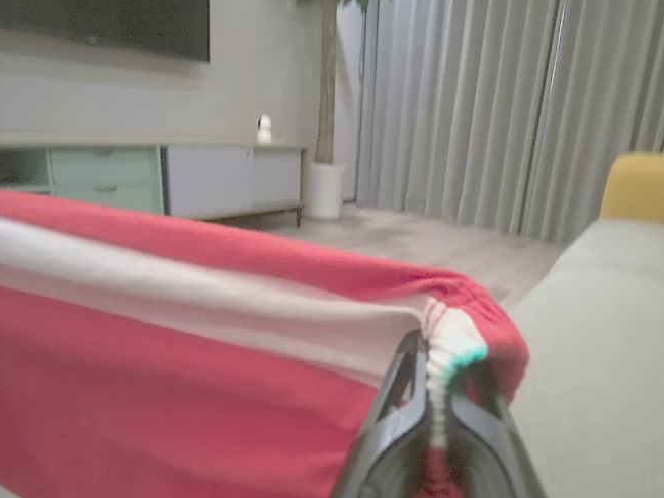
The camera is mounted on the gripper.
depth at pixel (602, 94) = 3.09 m.
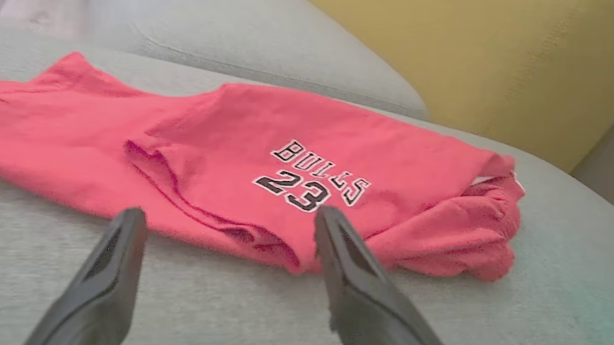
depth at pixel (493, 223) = 0.28 m.
